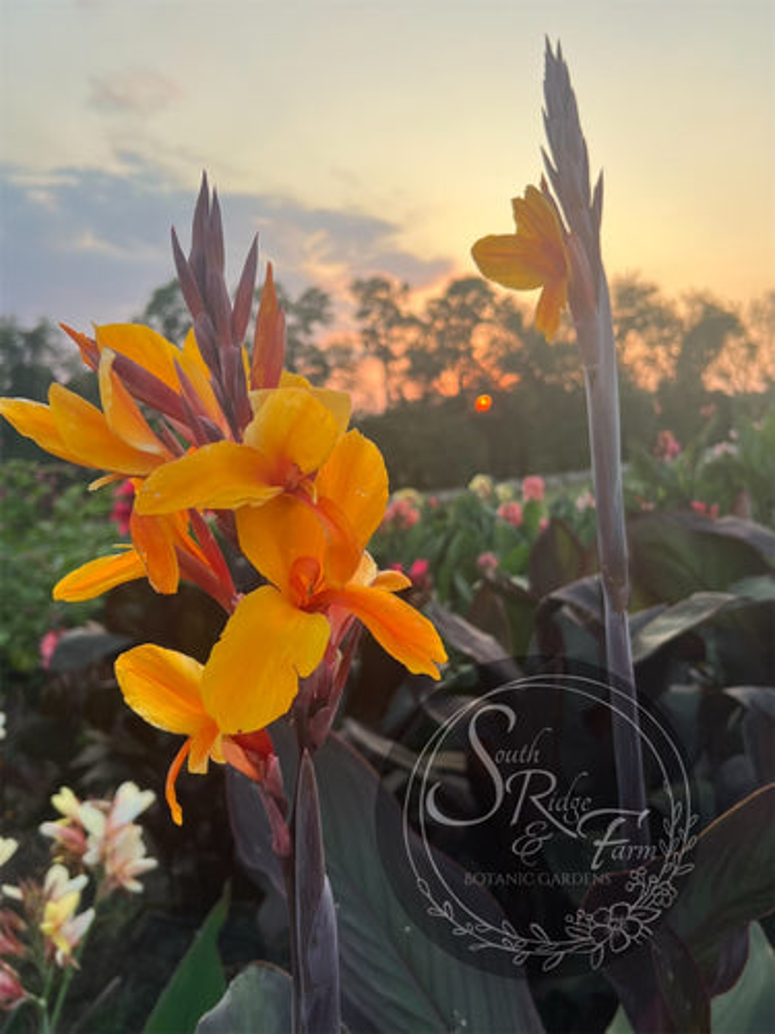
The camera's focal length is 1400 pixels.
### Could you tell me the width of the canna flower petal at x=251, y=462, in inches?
It measures about 2.1 in.

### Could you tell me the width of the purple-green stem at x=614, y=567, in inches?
It measures about 0.7 in.

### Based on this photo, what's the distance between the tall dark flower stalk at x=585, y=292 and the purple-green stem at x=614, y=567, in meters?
About 0.189 m.

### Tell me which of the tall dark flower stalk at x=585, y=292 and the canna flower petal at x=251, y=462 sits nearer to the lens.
Going with the canna flower petal.

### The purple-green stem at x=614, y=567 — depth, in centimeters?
It's about 96.4 cm away.

